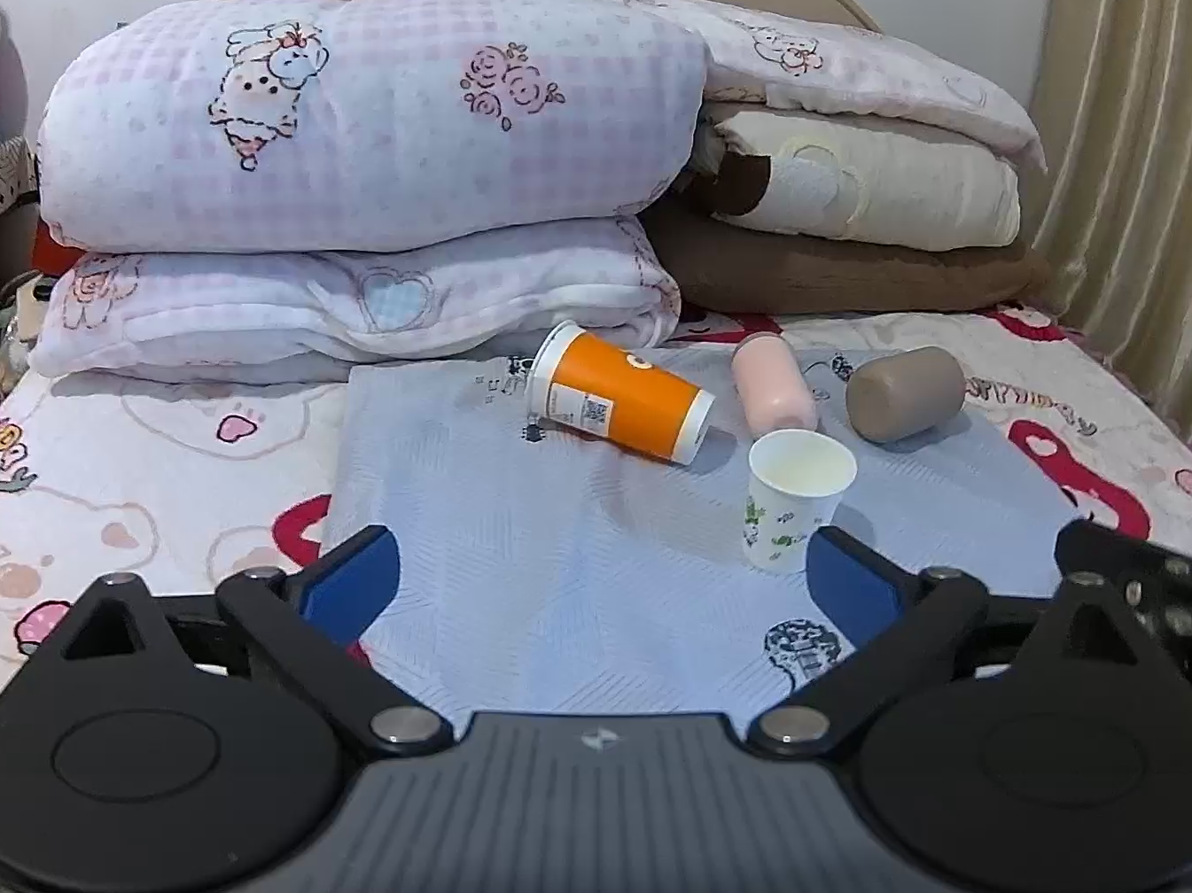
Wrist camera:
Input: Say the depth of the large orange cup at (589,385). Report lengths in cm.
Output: 50.5
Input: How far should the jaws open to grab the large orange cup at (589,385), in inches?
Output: 2.6
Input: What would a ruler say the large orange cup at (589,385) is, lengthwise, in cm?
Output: 13.8
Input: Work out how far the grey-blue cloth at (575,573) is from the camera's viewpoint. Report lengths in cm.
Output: 41.6
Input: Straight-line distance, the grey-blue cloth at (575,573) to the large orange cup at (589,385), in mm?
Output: 150
